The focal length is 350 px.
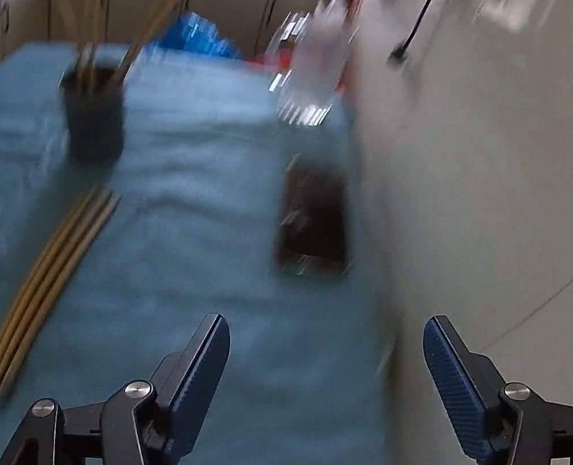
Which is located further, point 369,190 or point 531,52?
point 369,190

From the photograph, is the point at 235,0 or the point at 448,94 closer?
the point at 448,94

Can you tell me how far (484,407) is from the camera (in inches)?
2.55

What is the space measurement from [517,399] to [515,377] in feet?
0.954

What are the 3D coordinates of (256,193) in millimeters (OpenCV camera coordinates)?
(-35, -44, 402)

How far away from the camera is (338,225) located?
38.5cm

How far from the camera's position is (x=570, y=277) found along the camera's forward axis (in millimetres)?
233

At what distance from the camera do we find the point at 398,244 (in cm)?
59.5

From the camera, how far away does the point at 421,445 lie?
399mm

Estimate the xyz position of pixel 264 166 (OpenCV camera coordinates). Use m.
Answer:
(-0.029, -0.083, 0.436)

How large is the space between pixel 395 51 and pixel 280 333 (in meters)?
0.610

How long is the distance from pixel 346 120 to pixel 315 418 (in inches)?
18.30

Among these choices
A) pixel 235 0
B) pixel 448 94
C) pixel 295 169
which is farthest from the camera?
pixel 235 0

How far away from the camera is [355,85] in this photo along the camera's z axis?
99.1 cm

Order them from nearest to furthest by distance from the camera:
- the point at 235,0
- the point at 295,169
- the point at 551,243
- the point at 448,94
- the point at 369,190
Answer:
the point at 551,243
the point at 295,169
the point at 448,94
the point at 369,190
the point at 235,0

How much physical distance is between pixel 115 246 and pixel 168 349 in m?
0.116

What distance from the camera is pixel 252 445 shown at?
0.741ft

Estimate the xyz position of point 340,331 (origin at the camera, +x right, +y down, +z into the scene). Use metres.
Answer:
(0.048, 0.090, 0.308)

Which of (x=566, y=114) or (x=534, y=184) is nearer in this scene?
(x=566, y=114)

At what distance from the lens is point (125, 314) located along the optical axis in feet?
0.890

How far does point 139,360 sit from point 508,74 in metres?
0.498

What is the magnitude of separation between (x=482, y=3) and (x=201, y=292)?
55.0 centimetres

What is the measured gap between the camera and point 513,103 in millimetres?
331
